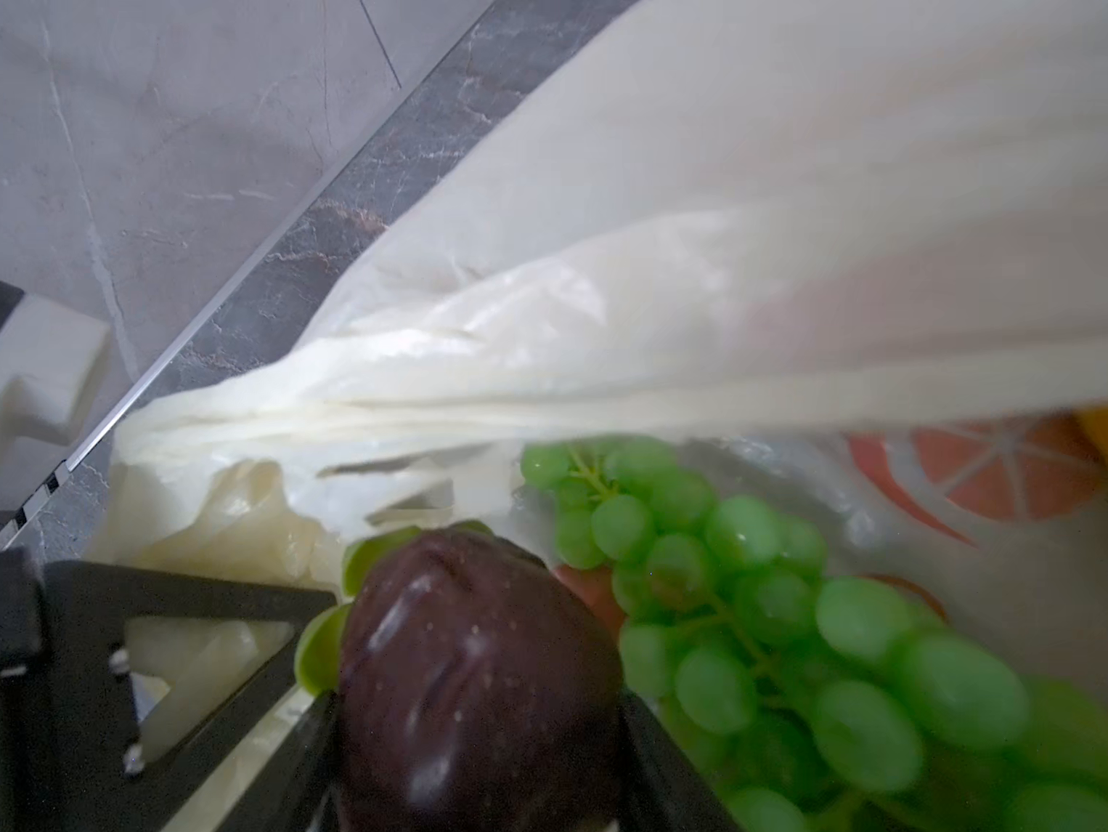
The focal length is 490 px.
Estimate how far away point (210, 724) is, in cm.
12.9
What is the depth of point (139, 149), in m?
0.31
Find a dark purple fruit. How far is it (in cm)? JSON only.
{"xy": [466, 649], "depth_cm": 7.4}
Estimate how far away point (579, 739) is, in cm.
7.8
